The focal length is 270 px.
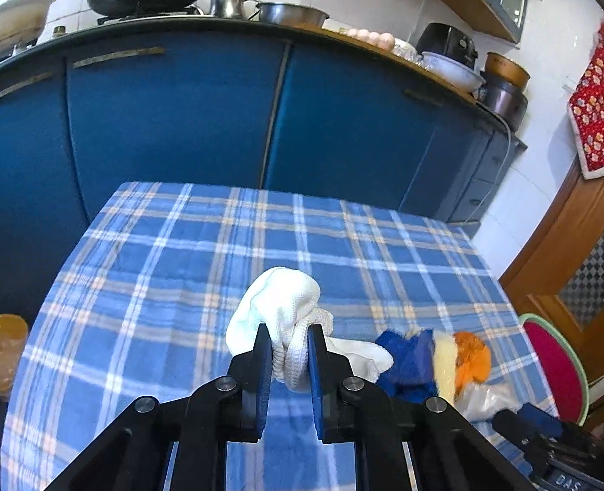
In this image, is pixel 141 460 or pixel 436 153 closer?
pixel 141 460

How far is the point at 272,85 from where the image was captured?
414 millimetres

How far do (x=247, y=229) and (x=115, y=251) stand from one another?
0.487ft

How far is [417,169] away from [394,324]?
2.091 feet

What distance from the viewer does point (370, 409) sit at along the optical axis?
60 mm

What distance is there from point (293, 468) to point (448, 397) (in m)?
0.124

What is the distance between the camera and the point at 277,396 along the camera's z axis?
163 mm

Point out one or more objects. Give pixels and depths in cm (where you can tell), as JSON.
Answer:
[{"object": "crumpled white cloth", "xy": [280, 308], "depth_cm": 11.1}, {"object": "wooden door", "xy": [579, 249]}, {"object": "blue plaid table", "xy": [168, 270], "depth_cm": 22.5}]

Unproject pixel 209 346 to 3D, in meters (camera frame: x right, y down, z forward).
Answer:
(-0.069, 0.075, 0.181)

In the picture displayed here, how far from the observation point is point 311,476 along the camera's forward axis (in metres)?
0.123

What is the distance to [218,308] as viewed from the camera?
209mm

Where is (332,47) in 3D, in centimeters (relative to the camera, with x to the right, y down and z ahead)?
(6.0, -37.1, 39.7)

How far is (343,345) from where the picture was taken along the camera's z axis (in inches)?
4.81

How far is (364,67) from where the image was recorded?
447mm

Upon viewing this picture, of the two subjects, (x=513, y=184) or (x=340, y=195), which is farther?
(x=513, y=184)

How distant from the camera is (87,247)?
0.219 meters

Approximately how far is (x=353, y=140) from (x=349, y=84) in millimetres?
136

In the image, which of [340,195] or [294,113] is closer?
[294,113]
